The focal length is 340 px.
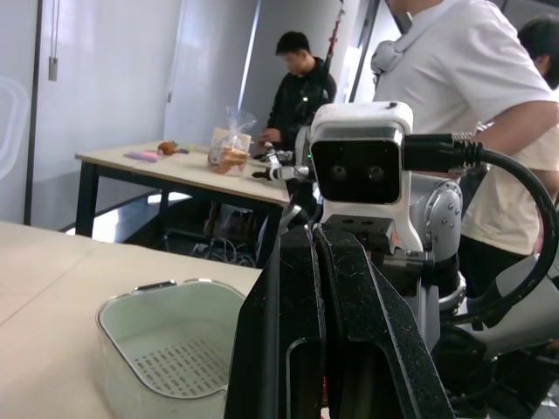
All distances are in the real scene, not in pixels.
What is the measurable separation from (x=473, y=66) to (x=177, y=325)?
0.809 meters

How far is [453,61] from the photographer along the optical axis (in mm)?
786

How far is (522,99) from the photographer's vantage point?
711mm

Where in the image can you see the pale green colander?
[169, 349]

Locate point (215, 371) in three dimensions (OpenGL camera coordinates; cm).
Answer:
(-6.7, -16.3, -34.7)

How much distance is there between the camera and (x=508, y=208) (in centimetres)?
101.5

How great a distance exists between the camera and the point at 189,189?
1.194 metres

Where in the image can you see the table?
(210, 175)

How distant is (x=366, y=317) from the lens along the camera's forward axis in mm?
60

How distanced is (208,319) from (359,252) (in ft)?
1.209

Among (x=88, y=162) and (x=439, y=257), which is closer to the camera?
(x=439, y=257)

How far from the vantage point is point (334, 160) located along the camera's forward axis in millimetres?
161

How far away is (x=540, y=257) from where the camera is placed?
0.525ft

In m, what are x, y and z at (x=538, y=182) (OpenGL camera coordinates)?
(0.110, 0.012, -0.145)

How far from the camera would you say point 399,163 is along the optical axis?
5.97 inches

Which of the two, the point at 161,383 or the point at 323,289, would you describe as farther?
the point at 161,383

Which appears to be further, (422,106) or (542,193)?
(422,106)

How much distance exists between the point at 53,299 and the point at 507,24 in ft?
3.358

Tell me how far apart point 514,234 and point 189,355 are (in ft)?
3.393
